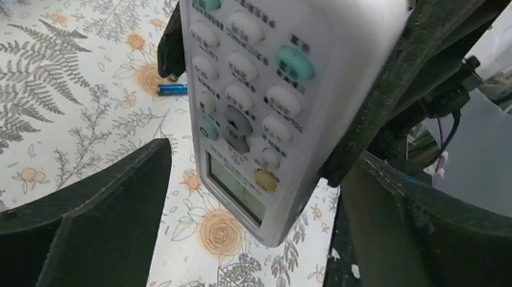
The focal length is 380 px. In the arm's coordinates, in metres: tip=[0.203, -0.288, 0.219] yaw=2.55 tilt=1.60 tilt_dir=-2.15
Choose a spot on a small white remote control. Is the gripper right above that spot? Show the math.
Small white remote control: at (294, 6)
Where the gripper would land: (144, 284)
Error right in the picture ≈ -0.031 m (as if seen from straight overhead; perspective puts the point's pixel right of the landing spot)
Error up in the picture ≈ -0.036 m (as if seen from straight overhead; perspective puts the point's pixel above the landing spot)
Picture right, in the arm's axes = (cos(yaw), sin(yaw)) = (cos(2.55), sin(2.55)) = (-0.830, 0.558)
Picture up, in the arm's axes = (-sin(yaw), cos(yaw)) = (-0.558, -0.830)
Move = error right × picture right + error up × picture up = -0.031 × (-0.830, 0.558) + (-0.036) × (-0.558, -0.830) = (0.046, 0.013) m
New position = tip + move = (0.203, -0.288) + (0.046, 0.013) = (0.249, -0.275) m
Distance to move = √(0.046² + 0.013²) = 0.048 m
Lined up (within 0.02 m)? 0.048 ≥ 0.02, so no
